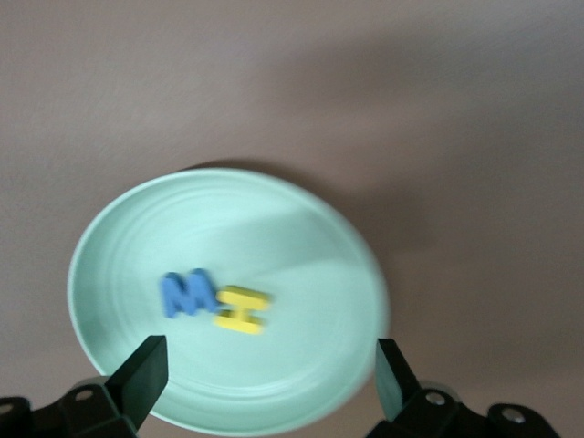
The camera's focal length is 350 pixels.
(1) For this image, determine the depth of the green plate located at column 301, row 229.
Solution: About 21.9 cm from the camera.
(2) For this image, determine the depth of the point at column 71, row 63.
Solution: About 19.9 cm from the camera.
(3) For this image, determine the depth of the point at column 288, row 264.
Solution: About 23.2 cm from the camera.
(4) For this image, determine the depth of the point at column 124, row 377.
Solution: About 11.6 cm from the camera.
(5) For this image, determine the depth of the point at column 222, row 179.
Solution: About 20.1 cm from the camera.
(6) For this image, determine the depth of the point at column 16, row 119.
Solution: About 21.2 cm from the camera.
